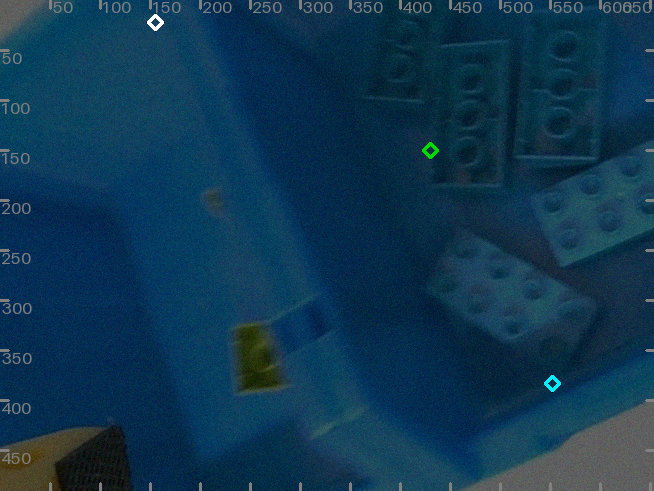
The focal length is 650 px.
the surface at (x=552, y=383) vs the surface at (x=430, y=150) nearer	the surface at (x=552, y=383)
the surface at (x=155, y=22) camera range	243 mm
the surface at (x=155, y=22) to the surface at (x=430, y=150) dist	130 mm
